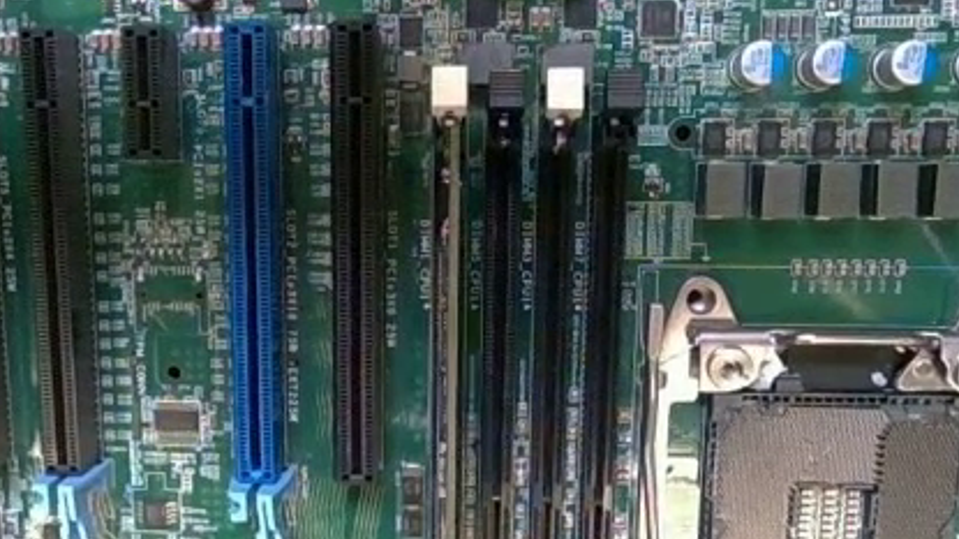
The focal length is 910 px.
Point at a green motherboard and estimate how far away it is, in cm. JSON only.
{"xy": [188, 336], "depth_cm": 19.1}
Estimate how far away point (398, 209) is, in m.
0.182
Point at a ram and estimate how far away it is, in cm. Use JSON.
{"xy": [449, 336], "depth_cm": 17.7}
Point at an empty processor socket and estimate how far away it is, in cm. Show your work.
Pixel: (833, 523)
Endpoints: (706, 522), (950, 536)
Size in the image = sqrt((950 - 706)^2 + (536 - 522)^2) = 244 px
True size: about 4.8 cm
Distance = focal length * true size / size in the image = 910 * 4.8 / 244 = 17.9 cm
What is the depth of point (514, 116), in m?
0.164
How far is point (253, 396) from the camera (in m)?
0.185
